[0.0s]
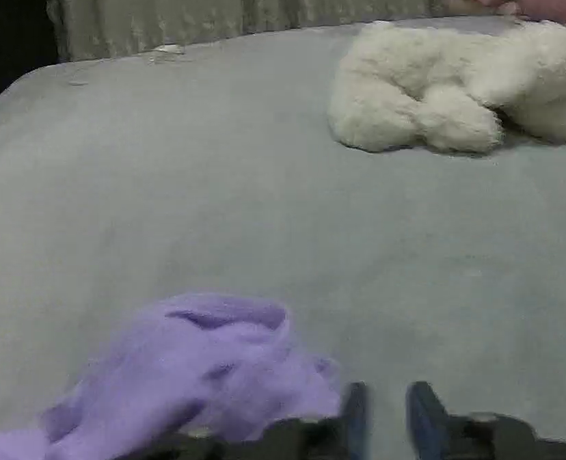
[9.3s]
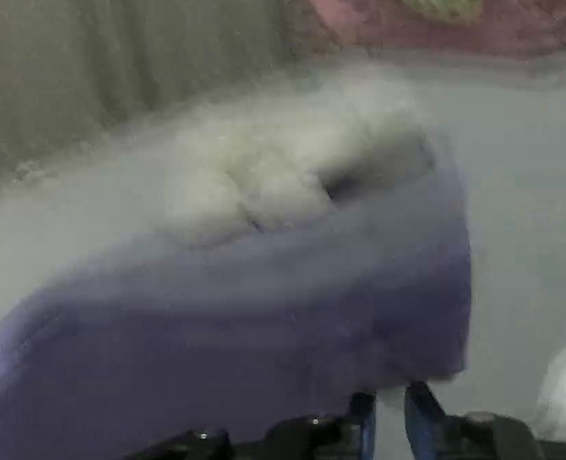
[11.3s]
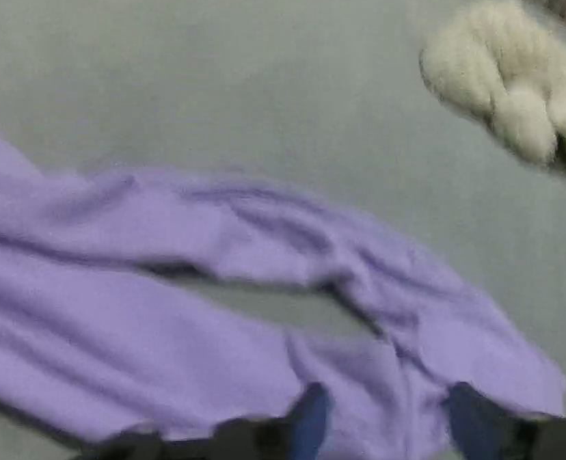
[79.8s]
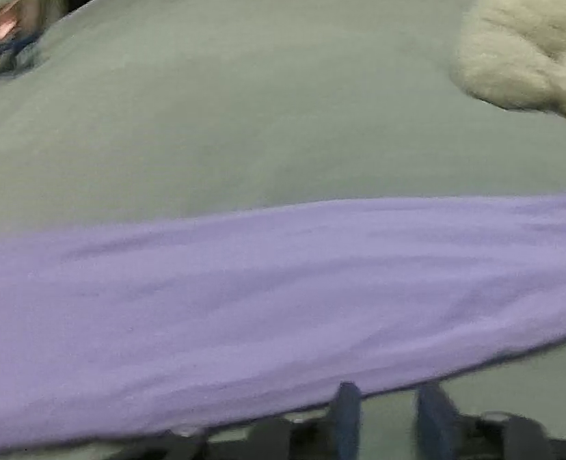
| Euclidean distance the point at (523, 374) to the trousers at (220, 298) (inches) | 4.9 |
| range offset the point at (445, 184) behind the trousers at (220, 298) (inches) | 2.6 |
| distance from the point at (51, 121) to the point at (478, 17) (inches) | 17.0 |
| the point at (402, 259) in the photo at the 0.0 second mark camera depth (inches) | 12.0 |
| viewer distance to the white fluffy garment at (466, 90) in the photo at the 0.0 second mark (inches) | 18.2 |
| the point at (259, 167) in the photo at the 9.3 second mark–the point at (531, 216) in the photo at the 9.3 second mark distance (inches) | 10.7 |
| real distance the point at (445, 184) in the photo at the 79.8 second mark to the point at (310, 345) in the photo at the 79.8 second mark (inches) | 5.6 |
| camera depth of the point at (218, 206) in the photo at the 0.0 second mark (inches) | 16.0 |
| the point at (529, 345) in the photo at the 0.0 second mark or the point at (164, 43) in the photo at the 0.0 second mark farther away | point at (164, 43) in the photo at the 0.0 second mark |
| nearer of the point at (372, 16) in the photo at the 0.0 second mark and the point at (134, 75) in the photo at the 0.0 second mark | point at (134, 75) in the photo at the 0.0 second mark |
